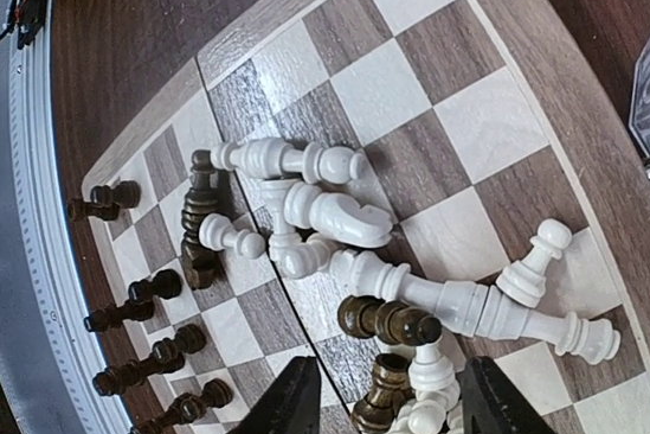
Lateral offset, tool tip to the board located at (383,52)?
Left by 3 millimeters.
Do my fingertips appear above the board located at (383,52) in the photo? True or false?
False.
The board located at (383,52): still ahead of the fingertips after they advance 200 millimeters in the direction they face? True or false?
False.
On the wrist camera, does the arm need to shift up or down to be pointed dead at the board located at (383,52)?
Up.
